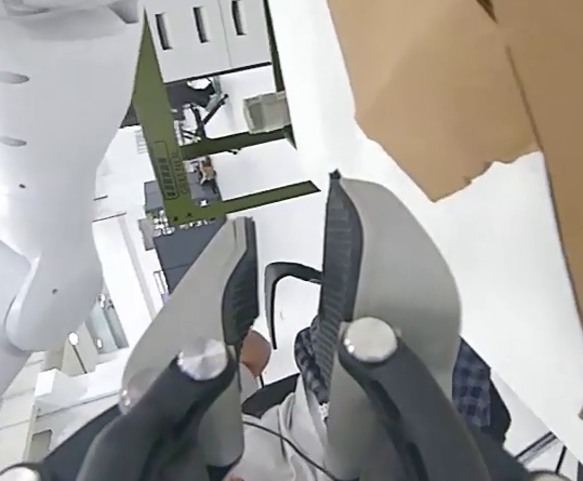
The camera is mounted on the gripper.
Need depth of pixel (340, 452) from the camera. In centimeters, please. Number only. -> 8.8
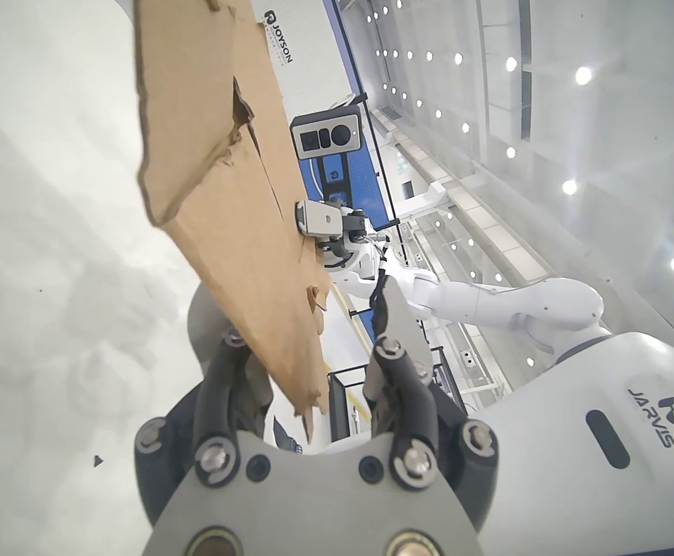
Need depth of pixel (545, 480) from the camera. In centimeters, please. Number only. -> 32.3
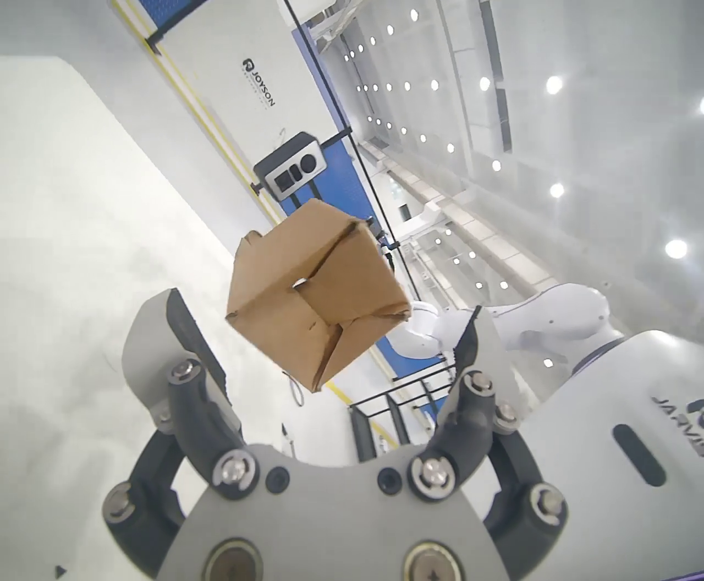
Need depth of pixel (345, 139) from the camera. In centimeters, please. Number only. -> 263.7
